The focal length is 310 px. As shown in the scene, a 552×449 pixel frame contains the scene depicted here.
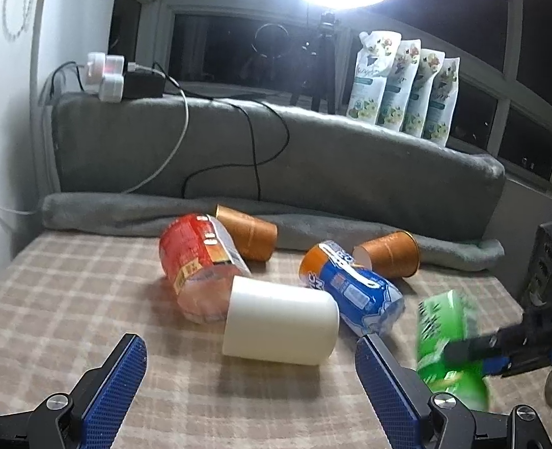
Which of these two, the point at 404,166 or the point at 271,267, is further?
the point at 404,166

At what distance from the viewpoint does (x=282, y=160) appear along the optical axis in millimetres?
452

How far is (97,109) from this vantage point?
38.6 cm

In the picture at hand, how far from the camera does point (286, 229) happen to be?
445 mm

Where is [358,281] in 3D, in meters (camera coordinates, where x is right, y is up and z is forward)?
(0.085, -0.057, 0.311)

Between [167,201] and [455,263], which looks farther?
[455,263]

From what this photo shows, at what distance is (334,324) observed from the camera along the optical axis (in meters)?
0.248

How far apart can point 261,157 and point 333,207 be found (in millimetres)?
138

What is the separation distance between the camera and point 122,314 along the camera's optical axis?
28.0 centimetres

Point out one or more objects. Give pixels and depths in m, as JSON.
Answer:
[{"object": "blue cup", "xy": [352, 289], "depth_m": 0.308}, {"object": "orange cup", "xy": [390, 254], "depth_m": 0.397}, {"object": "red cup", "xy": [196, 266], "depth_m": 0.268}, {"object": "white cup", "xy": [280, 327], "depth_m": 0.239}, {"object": "green cup", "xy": [437, 325], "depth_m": 0.226}]

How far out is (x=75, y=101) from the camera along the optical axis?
37.8 centimetres

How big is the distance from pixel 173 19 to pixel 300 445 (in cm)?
126.2

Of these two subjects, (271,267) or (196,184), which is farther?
(196,184)

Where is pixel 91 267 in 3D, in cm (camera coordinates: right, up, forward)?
(-22.5, -5.0, 33.5)

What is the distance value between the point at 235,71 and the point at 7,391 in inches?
46.78

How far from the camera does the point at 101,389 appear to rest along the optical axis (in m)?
0.071

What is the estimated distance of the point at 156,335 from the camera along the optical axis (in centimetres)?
26.6

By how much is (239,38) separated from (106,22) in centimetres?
59.5
